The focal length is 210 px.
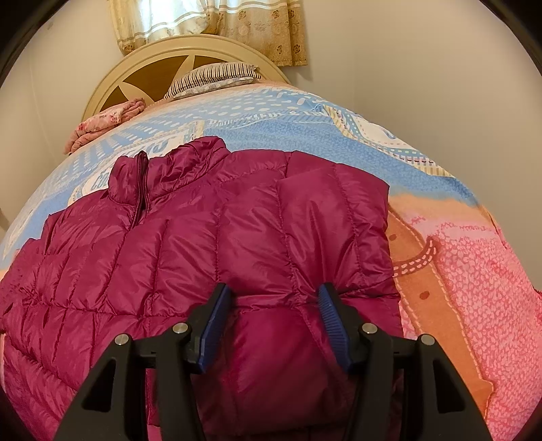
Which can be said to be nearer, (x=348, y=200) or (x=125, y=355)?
(x=125, y=355)

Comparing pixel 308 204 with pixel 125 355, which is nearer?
pixel 125 355

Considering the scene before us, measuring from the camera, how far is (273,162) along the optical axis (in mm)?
197

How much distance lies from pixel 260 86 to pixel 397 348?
110.5 cm

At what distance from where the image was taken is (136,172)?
19.1cm

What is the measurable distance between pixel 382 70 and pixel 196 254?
1.697 meters

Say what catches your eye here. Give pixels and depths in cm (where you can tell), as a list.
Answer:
- headboard (176, 57)
- magenta quilted puffer jacket (210, 244): 13.7 cm
- striped pillow (213, 79): 97.7 cm

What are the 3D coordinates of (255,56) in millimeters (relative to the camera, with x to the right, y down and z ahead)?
(-130, -1276, 1103)

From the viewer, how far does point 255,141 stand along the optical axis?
0.297 meters

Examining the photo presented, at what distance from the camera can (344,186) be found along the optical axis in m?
0.140

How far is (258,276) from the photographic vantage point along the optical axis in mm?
117

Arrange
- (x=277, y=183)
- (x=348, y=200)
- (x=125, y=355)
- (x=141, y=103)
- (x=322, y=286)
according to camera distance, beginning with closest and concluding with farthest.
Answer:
(x=125, y=355), (x=322, y=286), (x=348, y=200), (x=277, y=183), (x=141, y=103)

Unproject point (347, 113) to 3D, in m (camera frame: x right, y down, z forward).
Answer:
(0.154, -0.253, 0.370)

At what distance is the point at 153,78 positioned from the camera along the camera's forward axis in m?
1.032

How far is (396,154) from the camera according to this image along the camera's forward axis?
27.0 cm

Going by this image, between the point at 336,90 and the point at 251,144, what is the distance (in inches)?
65.63

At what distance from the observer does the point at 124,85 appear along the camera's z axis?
981 millimetres
